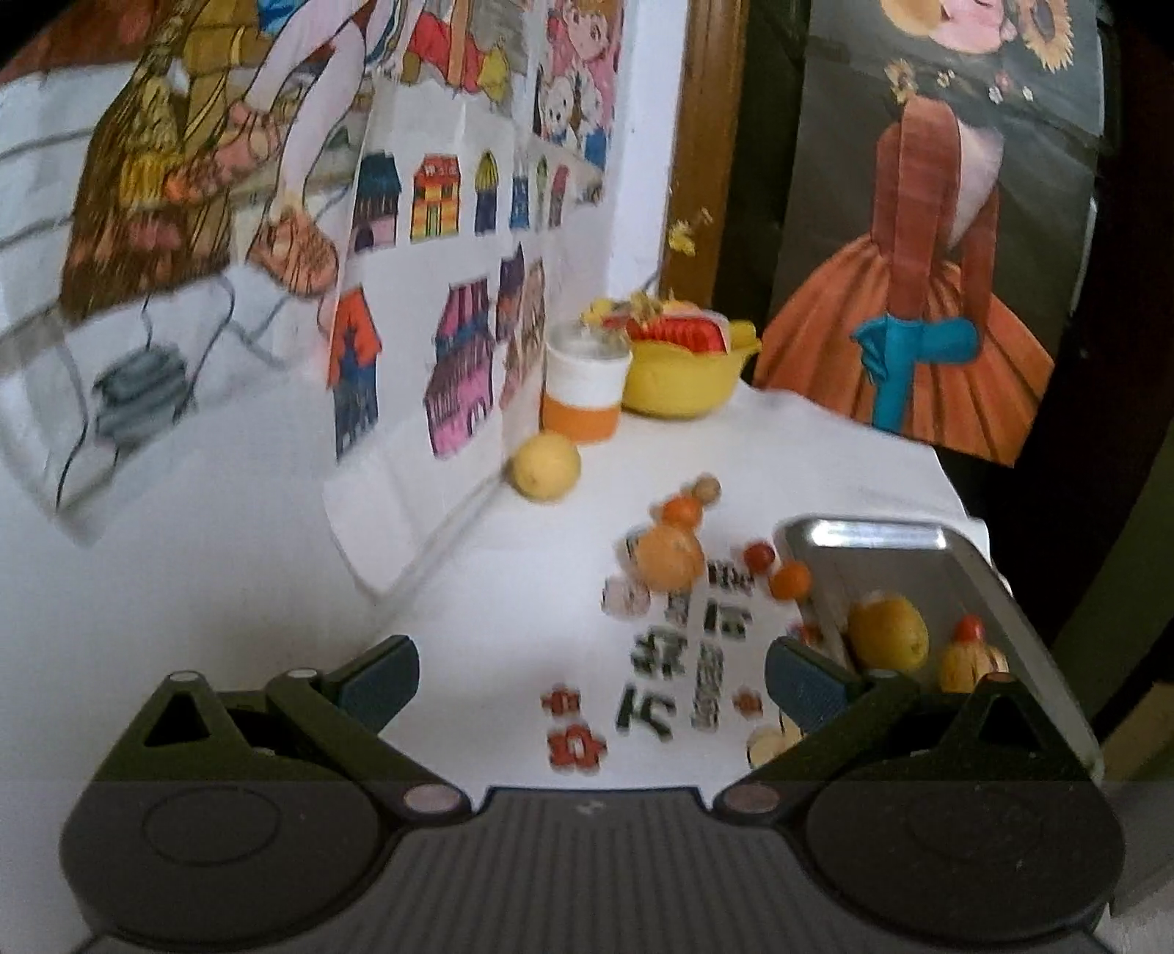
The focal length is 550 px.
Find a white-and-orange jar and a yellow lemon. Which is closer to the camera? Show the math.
White-and-orange jar: pixel (585, 390), depth ≈ 51.5 cm
Yellow lemon: pixel (545, 467), depth ≈ 43.6 cm
Depths: 43.6 < 51.5
Closer: yellow lemon
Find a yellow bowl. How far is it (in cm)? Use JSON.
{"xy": [683, 375], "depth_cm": 56.5}
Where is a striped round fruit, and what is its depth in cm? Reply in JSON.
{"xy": [973, 665], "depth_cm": 27.6}
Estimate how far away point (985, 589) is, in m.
0.393
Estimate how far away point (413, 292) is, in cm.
26.5
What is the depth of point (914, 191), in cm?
69.8
